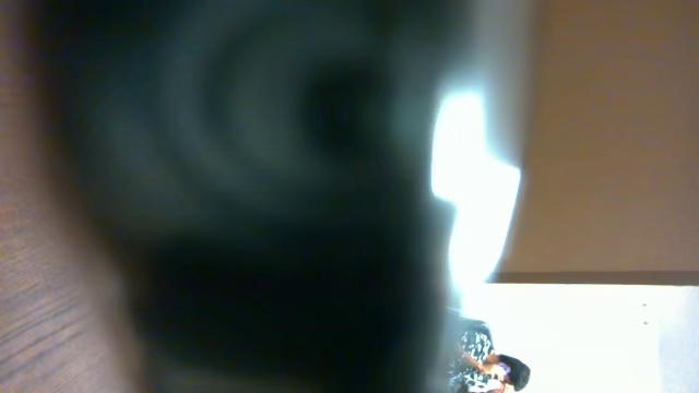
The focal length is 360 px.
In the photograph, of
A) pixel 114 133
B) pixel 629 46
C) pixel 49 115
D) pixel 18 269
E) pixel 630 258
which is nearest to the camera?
pixel 18 269

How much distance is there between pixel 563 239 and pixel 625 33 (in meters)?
0.454

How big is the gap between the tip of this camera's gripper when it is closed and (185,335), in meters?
0.278

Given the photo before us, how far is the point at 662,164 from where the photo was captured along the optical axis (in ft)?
2.483

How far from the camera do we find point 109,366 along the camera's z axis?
0.281 meters

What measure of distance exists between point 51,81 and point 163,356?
0.241 m

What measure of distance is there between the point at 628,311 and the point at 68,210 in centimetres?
193.7

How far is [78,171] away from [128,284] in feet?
0.332

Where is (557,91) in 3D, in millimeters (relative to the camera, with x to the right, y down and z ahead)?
(455, -233, 774)

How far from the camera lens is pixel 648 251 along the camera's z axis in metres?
0.788

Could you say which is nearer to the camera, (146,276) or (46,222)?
(46,222)

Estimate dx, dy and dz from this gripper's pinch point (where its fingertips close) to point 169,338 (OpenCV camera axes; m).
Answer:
(-0.159, 0.092, 0.216)

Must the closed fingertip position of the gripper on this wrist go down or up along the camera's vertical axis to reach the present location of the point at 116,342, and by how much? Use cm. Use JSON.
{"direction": "down", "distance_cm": 8.6}

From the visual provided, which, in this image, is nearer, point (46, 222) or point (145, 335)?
point (46, 222)

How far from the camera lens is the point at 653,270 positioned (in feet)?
2.577

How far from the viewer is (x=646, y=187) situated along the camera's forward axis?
0.775 metres

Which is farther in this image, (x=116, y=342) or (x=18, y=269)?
(x=116, y=342)

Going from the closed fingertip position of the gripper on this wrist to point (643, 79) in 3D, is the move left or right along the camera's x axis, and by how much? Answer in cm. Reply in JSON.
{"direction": "right", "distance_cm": 61.1}

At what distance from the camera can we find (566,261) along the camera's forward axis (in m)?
0.839

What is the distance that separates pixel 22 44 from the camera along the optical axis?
25.4 cm

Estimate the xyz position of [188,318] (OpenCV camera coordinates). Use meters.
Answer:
(-0.146, 0.109, 0.317)

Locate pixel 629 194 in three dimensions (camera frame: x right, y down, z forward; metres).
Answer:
(0.626, -0.005, 0.787)

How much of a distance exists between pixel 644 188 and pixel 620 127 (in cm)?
14.7

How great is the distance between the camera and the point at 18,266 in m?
0.236

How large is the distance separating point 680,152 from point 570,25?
0.356 m

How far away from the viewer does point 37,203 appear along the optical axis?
0.251 meters

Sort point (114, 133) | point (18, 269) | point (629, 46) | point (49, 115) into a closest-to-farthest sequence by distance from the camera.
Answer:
point (18, 269), point (49, 115), point (114, 133), point (629, 46)
